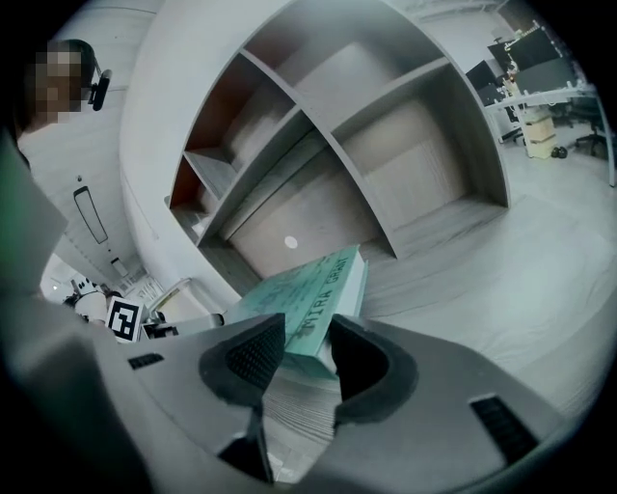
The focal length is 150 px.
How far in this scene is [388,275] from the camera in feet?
0.79

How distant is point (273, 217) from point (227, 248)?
12.25 inches

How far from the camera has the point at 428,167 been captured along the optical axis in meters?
0.26

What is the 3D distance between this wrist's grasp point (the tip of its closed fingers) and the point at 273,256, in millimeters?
484

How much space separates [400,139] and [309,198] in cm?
27.1

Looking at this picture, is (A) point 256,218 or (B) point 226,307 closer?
(A) point 256,218

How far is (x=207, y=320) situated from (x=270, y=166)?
0.37 metres

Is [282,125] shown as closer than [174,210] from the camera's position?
Yes

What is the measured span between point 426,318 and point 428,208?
298 mm

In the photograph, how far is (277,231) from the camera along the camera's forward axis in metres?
0.50

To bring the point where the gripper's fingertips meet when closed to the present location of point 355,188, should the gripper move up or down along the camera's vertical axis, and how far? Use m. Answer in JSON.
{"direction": "up", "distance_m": 0.195}

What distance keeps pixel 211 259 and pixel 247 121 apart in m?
0.53

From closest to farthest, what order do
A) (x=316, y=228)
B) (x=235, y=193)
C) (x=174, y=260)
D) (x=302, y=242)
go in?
(x=235, y=193), (x=316, y=228), (x=302, y=242), (x=174, y=260)

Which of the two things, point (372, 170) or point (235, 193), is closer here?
point (372, 170)

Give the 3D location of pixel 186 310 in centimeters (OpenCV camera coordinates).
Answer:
(-86.7, 46.8, 80.5)

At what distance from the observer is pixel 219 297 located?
1.06 metres

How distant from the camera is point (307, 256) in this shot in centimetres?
51.0

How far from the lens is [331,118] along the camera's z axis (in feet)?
0.89

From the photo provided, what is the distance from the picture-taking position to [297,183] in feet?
1.27

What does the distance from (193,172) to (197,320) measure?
515 mm

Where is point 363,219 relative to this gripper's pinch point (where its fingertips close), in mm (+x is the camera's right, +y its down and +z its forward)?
(158, -121, 269)

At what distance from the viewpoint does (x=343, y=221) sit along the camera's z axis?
1.309 feet

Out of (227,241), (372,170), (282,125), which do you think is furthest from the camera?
(227,241)

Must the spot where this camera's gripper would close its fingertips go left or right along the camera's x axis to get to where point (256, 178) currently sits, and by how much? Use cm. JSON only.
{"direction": "left", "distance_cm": 13.1}

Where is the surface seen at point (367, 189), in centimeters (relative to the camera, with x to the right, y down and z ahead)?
(10.1, -9.3, 22.6)

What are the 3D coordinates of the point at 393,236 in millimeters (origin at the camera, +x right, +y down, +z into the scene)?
(162, -15, 250)

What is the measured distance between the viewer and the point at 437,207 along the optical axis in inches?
11.47
